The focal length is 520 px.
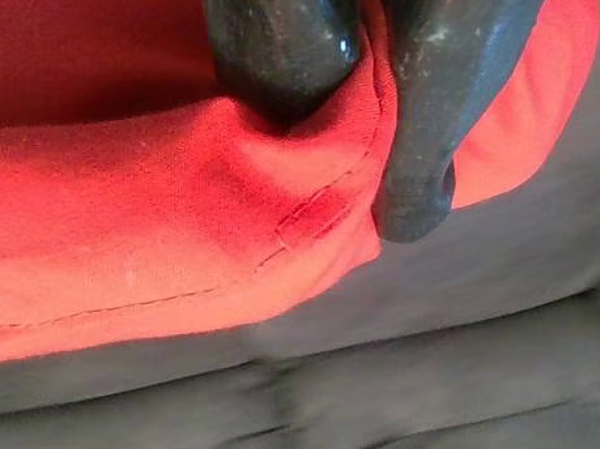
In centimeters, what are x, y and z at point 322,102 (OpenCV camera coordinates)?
(0.3, -1.4, 6.1)

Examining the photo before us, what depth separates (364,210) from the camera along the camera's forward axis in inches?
2.69

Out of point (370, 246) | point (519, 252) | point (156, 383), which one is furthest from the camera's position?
point (156, 383)

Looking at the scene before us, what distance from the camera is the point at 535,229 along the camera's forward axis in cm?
54.0

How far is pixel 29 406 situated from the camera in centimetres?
82.2

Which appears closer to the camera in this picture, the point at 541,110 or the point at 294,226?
the point at 294,226

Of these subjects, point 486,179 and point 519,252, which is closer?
point 486,179

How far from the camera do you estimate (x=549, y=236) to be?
21.96 inches

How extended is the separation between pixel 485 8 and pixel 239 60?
26 mm

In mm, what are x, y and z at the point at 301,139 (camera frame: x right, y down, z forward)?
(0, -10, 60)

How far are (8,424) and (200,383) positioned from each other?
350 millimetres

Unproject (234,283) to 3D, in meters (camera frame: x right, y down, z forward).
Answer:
(-0.008, 0.007, 0.062)

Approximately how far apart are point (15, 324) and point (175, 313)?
0.063 feet

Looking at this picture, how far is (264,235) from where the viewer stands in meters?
0.060

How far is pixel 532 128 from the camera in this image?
101 millimetres

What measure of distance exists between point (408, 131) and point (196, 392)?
0.768m

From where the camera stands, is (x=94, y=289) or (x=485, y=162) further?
(x=485, y=162)

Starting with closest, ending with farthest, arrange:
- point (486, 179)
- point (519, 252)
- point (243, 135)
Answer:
point (243, 135)
point (486, 179)
point (519, 252)

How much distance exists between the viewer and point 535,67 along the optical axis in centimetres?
9.3

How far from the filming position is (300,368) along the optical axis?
0.746 metres

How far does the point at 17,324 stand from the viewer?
0.203ft
